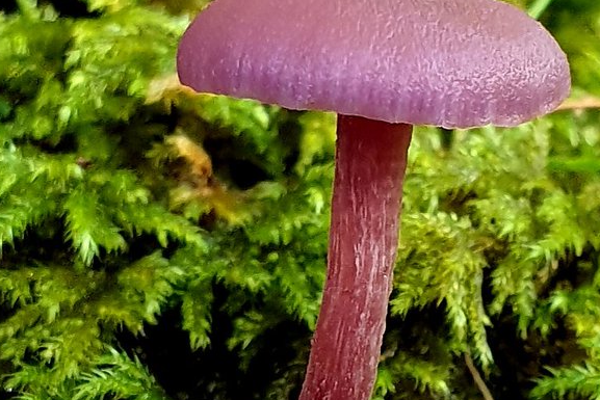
Estimate how far from the lens the mushroom cap at column 375, row 51 is. Measure in inches. Roughly is fine.
It's 3 in away.
